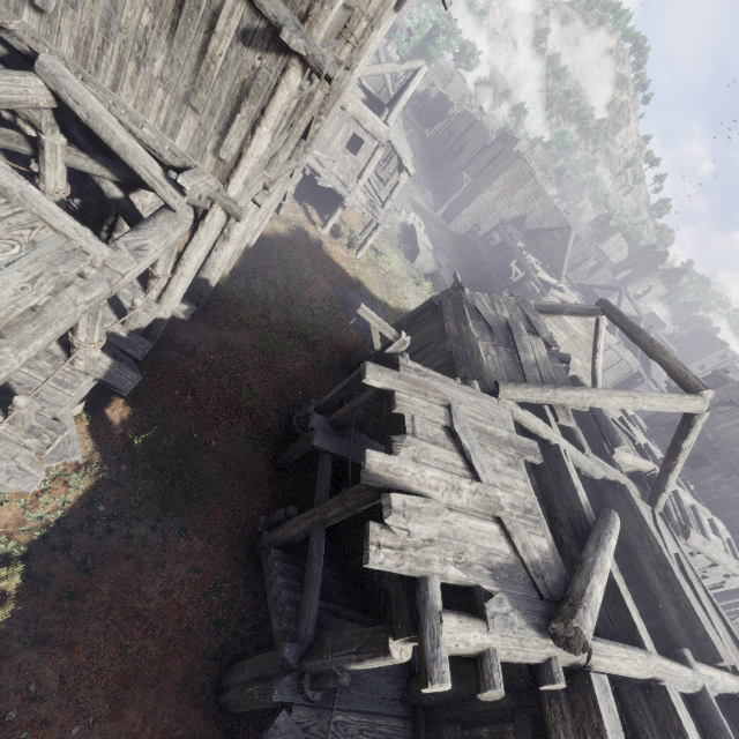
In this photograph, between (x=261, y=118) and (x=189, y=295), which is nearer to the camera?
(x=261, y=118)

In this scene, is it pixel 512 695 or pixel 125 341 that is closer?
pixel 512 695

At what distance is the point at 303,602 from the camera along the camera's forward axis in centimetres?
616

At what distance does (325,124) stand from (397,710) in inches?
588

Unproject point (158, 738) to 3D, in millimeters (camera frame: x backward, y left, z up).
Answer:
(-5898, 3364, -5889)

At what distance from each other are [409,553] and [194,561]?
5.39 m

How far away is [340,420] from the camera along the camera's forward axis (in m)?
8.64

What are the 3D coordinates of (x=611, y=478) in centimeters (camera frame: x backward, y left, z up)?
(-1131, -741, -334)

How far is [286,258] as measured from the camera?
1552 cm

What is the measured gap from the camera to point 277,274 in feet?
48.9

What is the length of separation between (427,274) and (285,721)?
2563 cm

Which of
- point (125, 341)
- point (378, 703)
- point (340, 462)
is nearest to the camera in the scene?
point (378, 703)

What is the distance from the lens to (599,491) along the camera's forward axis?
11695 millimetres

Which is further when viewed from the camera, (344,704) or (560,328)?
(560,328)

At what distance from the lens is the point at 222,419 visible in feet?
32.6

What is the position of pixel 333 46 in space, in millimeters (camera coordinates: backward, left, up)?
(-6547, 644, 5718)

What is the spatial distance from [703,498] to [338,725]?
23.7 meters

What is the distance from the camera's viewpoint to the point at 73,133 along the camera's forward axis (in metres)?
6.69

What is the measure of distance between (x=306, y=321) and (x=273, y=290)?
1.73 metres

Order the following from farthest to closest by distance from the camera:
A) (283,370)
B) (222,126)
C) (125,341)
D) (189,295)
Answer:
(283,370), (189,295), (125,341), (222,126)

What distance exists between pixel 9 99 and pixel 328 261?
13707 millimetres

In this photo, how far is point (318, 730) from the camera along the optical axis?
5180 millimetres

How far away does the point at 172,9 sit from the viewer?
5480 millimetres
